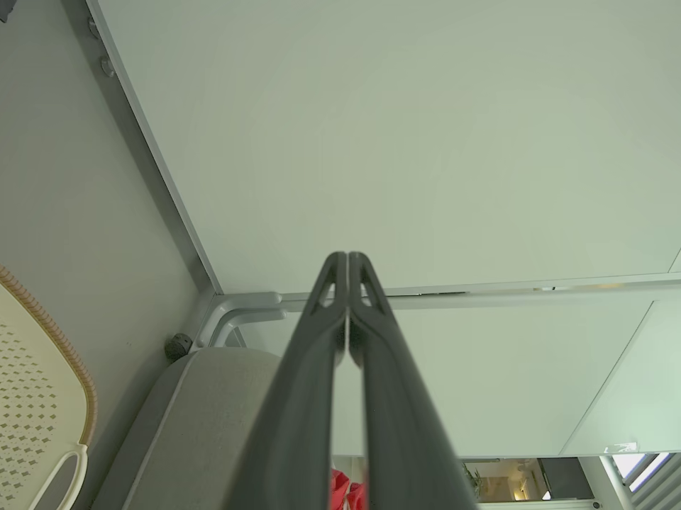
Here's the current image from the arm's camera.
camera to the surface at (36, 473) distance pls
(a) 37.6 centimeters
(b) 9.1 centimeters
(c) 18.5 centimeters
(a)
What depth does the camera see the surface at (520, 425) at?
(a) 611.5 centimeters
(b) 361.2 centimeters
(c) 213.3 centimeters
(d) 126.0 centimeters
(d)
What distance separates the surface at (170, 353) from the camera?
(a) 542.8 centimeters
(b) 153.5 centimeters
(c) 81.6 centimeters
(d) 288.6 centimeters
(c)
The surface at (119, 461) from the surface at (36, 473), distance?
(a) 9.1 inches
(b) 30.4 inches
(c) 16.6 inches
(a)
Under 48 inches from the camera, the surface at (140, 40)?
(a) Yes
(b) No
(a)
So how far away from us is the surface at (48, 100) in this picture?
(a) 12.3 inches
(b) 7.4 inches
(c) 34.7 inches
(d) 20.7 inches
(d)
